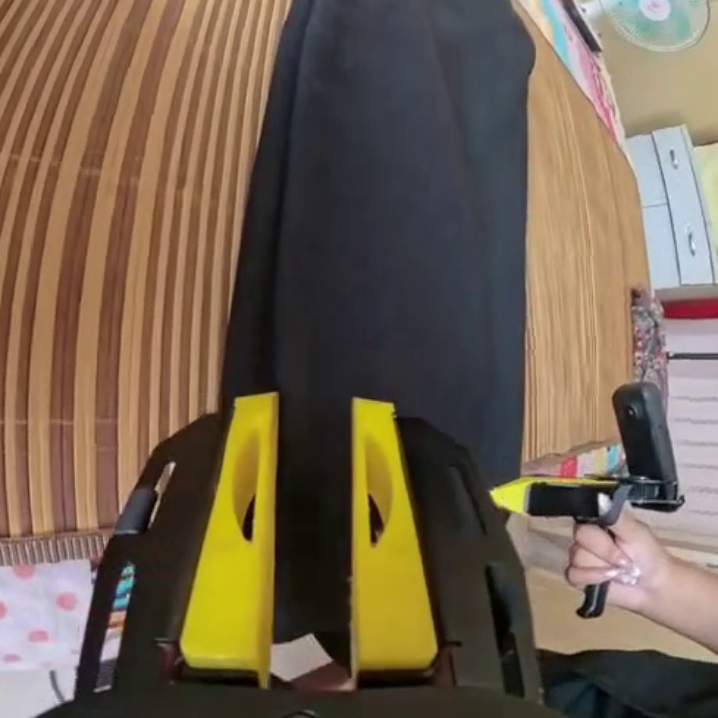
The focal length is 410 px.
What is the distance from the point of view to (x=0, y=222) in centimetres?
14.6

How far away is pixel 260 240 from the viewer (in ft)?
0.774

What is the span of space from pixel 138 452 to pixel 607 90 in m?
1.856

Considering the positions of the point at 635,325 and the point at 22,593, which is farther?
the point at 635,325

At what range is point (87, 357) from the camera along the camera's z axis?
0.174 metres

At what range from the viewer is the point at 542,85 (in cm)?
69.8

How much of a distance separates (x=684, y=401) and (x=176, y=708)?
10.983ft

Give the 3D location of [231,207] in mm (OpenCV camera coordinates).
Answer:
(-75, -93, 237)

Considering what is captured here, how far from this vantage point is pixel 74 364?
170mm

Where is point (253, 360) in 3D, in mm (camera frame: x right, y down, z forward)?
(-58, 0, 223)

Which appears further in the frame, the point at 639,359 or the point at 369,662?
the point at 639,359

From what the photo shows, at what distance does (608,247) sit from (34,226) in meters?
1.076

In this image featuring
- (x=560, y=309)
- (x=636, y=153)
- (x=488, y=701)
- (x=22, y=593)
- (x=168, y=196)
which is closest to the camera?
(x=488, y=701)

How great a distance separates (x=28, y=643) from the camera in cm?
13.1

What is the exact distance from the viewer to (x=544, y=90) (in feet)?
2.292

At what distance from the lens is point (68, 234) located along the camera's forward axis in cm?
17.1

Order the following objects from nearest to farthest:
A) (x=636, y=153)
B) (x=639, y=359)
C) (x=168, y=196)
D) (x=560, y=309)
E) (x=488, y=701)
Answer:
(x=488, y=701)
(x=168, y=196)
(x=560, y=309)
(x=639, y=359)
(x=636, y=153)

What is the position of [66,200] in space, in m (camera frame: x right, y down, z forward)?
(-0.144, -0.085, 0.170)

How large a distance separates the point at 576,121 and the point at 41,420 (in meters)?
1.120

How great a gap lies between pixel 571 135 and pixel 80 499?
1028 mm

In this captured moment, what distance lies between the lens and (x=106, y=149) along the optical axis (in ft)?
0.611

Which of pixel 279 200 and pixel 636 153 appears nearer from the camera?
pixel 279 200

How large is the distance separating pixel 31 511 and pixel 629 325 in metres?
1.258
